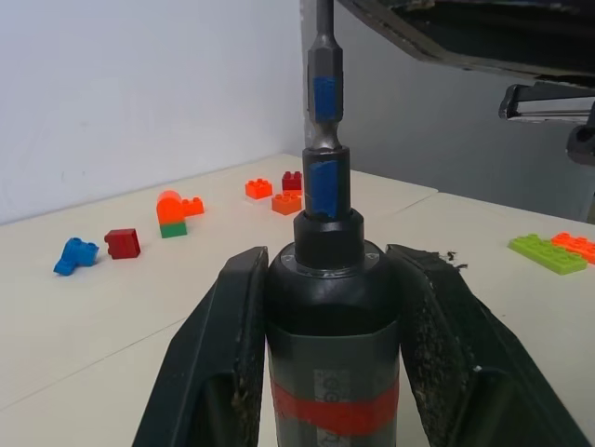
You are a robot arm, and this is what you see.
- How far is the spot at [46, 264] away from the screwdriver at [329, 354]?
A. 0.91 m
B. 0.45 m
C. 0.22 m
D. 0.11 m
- B.
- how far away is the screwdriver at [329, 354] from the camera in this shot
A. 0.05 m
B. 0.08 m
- B.
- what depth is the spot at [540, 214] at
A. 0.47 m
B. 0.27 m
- A.
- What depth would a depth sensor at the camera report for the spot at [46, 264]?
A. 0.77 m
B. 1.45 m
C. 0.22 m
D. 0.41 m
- D.
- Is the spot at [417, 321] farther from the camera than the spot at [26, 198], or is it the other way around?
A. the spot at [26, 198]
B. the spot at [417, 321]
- A.
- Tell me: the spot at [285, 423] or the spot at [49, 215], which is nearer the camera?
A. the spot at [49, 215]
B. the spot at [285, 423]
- B.
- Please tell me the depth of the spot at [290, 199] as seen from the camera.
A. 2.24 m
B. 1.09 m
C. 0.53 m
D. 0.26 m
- C.
